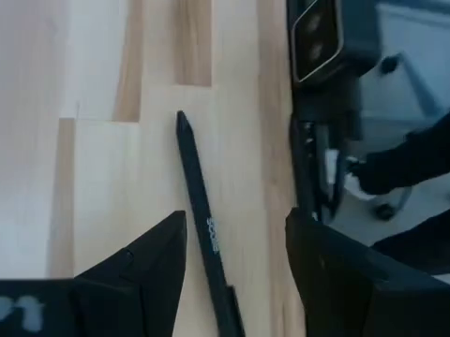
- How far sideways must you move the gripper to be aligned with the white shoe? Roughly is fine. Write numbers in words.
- Right by eight centimetres
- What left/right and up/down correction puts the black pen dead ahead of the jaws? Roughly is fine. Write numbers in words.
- Left by zero centimetres, down by seven centimetres
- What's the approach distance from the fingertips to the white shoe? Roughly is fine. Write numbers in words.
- Eight centimetres
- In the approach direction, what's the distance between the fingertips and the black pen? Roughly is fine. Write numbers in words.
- Four centimetres
